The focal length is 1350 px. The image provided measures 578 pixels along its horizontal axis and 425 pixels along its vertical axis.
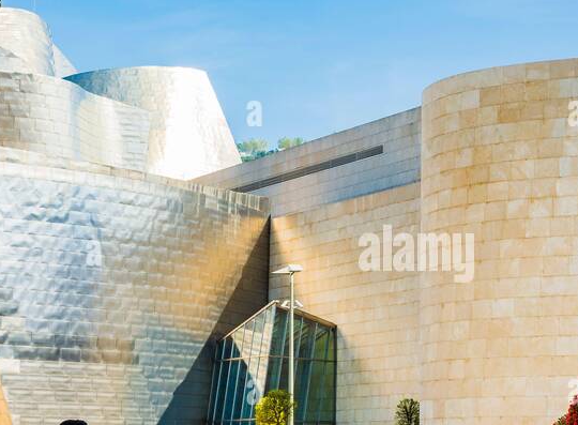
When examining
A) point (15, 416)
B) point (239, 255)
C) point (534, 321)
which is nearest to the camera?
point (534, 321)

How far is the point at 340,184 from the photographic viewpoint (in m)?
62.9

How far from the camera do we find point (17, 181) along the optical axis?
177 ft

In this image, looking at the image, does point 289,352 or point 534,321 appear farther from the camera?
point 289,352

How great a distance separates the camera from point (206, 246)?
199 ft

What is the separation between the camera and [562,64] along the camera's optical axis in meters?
38.5

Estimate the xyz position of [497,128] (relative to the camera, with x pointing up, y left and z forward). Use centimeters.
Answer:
(241, -597, 3870)

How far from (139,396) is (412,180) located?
586 inches

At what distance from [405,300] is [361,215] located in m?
4.74

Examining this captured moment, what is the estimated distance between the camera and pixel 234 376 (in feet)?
192

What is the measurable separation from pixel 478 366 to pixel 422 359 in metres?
2.70

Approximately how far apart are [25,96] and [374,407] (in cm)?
2299

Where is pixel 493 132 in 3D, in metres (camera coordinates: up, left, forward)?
(2.32, -5.89, 38.77)

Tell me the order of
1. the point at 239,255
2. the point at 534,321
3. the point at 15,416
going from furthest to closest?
the point at 239,255 → the point at 15,416 → the point at 534,321

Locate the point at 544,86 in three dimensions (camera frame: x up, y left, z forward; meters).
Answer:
(3.62, -7.29, 38.51)

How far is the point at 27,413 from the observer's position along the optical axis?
53215 millimetres

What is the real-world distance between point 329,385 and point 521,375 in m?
21.3

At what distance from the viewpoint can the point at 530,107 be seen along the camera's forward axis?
126ft

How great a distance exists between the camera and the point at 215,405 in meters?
59.5

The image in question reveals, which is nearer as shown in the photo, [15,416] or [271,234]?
[15,416]

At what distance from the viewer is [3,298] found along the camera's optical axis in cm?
5316

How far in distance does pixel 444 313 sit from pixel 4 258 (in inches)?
821

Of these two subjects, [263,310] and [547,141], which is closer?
[547,141]
